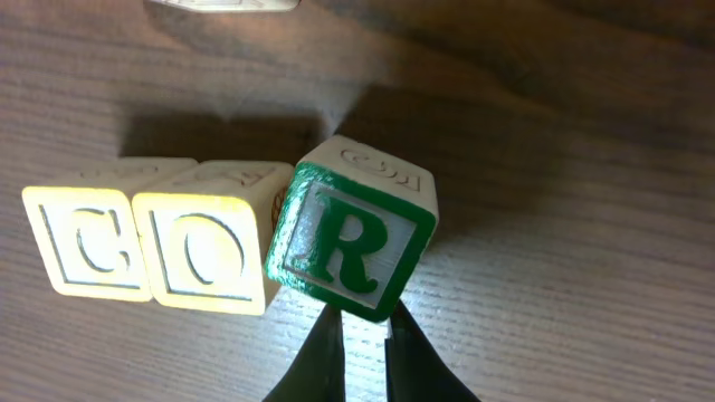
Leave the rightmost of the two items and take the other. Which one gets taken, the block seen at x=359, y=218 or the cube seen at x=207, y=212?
the cube

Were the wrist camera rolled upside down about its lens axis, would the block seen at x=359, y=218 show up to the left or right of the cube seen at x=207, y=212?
left

